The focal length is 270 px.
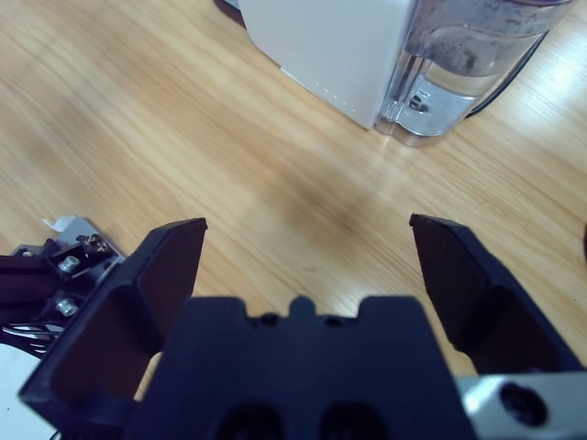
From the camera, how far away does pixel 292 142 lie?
0.294 m

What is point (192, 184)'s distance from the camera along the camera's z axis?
0.975ft

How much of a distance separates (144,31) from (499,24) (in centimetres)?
38.0

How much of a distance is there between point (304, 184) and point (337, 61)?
4.45 inches

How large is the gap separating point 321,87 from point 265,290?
215mm

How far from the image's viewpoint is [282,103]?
11.86 inches

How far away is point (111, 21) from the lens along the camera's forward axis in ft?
1.103

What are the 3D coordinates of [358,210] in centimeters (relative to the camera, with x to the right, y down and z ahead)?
(5.8, -2.3, 27.9)

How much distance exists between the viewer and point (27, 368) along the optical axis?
0.290 metres

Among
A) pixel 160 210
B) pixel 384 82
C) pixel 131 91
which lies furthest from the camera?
pixel 131 91

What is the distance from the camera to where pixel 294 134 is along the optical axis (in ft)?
0.968

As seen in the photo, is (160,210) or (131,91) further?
(131,91)

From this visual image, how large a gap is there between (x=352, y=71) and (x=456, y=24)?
0.304 ft

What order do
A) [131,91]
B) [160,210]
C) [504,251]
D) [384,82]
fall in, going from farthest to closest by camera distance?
[131,91] → [160,210] → [504,251] → [384,82]

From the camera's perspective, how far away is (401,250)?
0.270m

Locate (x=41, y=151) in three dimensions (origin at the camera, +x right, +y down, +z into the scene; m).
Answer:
(-0.312, -0.098, 0.319)

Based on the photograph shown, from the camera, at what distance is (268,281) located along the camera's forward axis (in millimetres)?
277

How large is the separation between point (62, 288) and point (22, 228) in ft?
0.431

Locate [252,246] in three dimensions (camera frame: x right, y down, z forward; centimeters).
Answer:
(-5.0, 1.4, 28.3)

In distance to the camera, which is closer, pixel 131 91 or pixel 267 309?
pixel 267 309

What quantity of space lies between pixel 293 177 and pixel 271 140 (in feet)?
0.158

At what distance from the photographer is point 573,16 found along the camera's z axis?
28.5cm

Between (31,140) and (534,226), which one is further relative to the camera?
(31,140)
